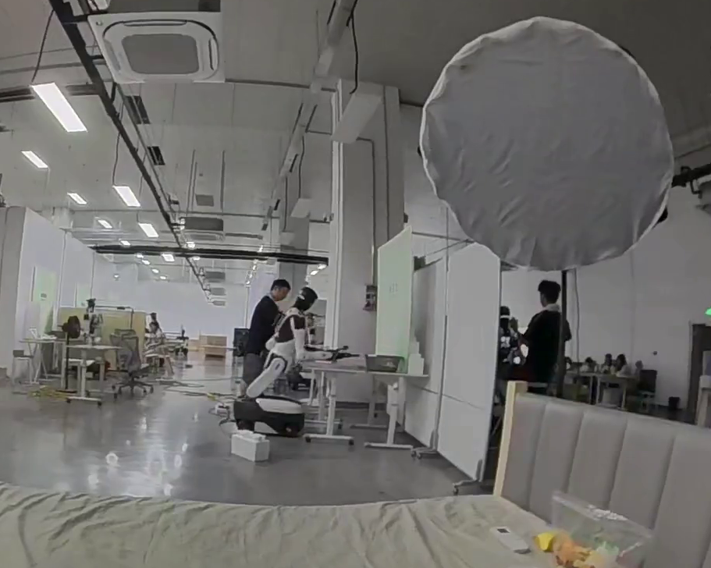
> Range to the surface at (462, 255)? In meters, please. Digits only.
3.75
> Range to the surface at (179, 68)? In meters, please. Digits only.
3.40
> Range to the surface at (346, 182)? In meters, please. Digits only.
6.73
